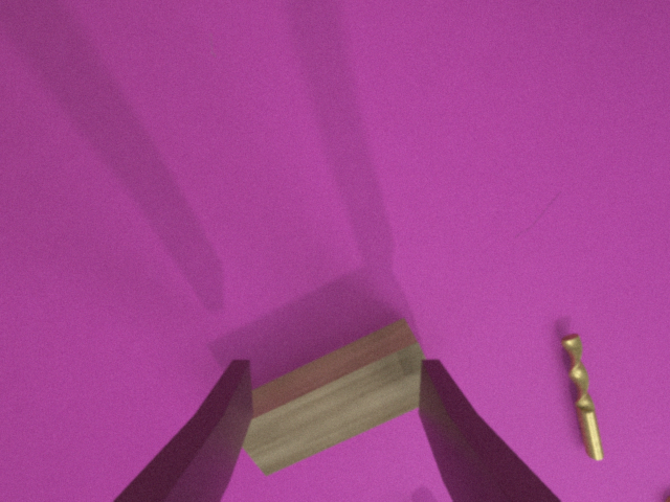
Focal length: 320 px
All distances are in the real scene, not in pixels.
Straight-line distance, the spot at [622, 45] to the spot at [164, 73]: 0.158 meters.
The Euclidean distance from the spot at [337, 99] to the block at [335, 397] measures 0.112 meters.
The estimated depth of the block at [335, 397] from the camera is 0.126 meters.
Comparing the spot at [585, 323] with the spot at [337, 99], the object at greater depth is the spot at [585, 323].
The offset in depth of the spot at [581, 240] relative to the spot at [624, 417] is -0.032 meters.
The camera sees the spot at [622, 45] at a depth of 0.112 meters.
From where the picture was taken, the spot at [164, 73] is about 0.105 meters away.
